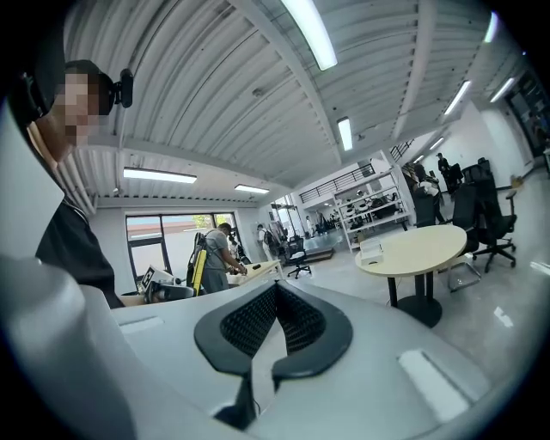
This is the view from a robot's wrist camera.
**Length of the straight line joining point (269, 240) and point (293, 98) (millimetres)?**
approximately 3801 mm

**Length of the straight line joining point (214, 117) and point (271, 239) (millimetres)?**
approximately 3679 mm

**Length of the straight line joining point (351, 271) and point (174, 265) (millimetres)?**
approximately 4343 mm

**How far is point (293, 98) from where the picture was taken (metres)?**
approximately 1.447 m

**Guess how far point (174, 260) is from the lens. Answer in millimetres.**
approximately 2865 mm

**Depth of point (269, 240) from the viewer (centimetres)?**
approximately 431.1 cm

